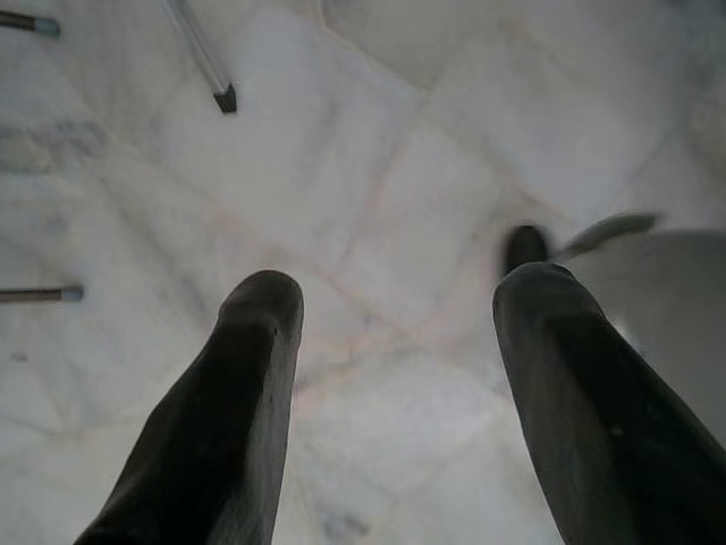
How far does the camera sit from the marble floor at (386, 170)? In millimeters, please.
595 mm

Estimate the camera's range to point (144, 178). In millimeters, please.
660 mm

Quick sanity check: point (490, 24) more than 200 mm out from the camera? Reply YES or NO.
YES

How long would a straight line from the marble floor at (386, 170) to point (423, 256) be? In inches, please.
4.8 in

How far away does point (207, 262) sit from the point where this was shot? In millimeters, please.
667 mm

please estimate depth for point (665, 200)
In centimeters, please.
53.7 cm

